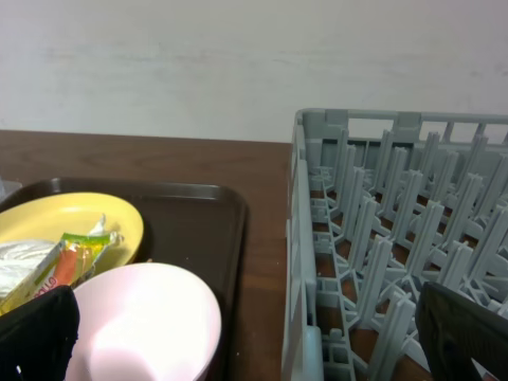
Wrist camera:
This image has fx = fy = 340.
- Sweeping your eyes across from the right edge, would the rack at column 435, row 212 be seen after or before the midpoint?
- before
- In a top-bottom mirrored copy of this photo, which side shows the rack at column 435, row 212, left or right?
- right
